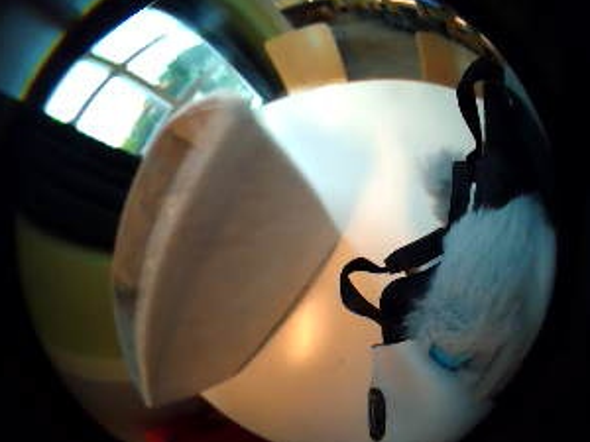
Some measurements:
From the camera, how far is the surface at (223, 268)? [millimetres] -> 93
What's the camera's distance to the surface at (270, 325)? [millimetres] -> 167
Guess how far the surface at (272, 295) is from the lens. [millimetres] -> 144
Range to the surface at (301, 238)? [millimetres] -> 146
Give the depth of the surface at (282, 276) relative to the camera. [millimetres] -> 144
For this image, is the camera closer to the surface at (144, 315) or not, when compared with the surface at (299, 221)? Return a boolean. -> True
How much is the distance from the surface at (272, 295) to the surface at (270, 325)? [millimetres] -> 60
